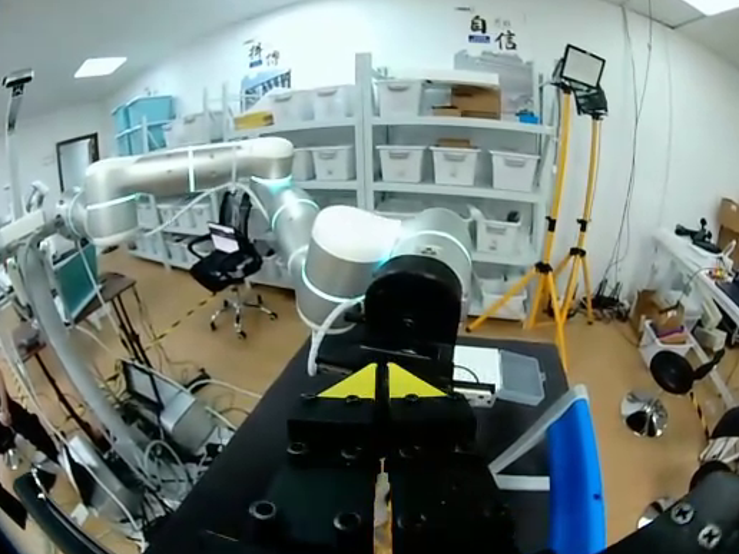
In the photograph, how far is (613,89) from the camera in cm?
136.1

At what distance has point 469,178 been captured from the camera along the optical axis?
1.660 meters

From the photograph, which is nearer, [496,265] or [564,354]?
[564,354]

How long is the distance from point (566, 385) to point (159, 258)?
401.5 centimetres

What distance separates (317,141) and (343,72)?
0.619 m

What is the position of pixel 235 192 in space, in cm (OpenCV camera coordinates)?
(-96.3, -58.7, 195.0)

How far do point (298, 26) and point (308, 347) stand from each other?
265.3cm

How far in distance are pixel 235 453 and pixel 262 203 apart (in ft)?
1.735

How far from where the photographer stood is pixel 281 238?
0.508 meters

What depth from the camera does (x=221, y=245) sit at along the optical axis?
1992 mm

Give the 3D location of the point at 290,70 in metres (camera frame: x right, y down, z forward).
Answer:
(-0.722, -1.779, 2.128)

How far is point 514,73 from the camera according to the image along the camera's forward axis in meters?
1.625

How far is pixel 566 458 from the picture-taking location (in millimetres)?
230

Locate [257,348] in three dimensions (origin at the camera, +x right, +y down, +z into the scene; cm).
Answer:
(-75.8, 48.8, 190.6)

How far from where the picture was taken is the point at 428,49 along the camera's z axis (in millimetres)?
1744

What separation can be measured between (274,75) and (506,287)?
2.633 meters

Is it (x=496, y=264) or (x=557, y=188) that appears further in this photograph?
(x=496, y=264)

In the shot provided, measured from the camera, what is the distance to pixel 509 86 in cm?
168.6

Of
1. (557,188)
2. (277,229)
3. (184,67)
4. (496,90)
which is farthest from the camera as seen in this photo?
(184,67)

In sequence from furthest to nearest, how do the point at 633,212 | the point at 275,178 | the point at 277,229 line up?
the point at 633,212 → the point at 275,178 → the point at 277,229

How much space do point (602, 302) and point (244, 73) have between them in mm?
3905

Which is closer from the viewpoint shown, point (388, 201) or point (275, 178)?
point (275, 178)

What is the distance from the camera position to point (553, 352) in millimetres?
687
